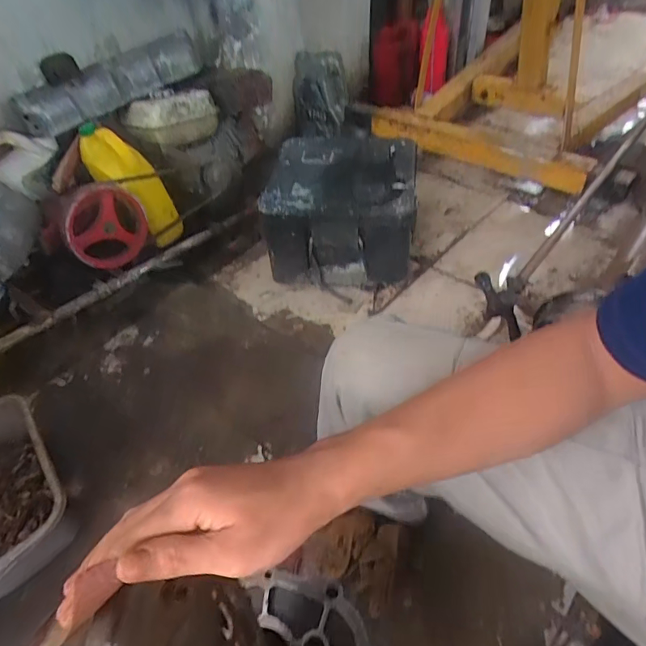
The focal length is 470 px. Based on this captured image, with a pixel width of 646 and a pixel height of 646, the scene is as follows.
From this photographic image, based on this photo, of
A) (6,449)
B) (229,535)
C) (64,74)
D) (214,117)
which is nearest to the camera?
(229,535)

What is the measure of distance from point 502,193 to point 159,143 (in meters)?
1.00

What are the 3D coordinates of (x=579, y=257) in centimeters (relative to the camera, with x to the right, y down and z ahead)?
(65.2, -16.8, 120.1)

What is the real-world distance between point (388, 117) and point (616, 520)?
1290mm

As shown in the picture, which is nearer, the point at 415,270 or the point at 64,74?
the point at 64,74

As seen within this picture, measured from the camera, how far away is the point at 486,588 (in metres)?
0.72

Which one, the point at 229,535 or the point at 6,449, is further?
the point at 6,449

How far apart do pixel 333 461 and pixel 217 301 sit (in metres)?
0.95

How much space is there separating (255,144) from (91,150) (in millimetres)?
408

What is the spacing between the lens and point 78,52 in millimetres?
1119

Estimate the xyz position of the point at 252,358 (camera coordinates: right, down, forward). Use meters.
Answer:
(-0.164, 0.082, 1.102)

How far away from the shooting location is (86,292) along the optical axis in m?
1.05

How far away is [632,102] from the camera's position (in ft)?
4.73

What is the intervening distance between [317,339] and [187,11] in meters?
0.84

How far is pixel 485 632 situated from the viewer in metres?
0.70

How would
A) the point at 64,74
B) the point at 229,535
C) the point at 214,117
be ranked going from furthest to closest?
the point at 214,117 → the point at 64,74 → the point at 229,535

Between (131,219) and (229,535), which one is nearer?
(229,535)

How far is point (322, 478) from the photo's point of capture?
0.946 feet

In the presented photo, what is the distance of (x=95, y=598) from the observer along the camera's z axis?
238 millimetres

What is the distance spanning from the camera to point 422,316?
3.774 ft

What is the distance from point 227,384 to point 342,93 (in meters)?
0.96

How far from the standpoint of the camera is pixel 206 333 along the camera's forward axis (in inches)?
44.31

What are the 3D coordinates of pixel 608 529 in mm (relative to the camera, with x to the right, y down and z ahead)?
(227, 164, 375)
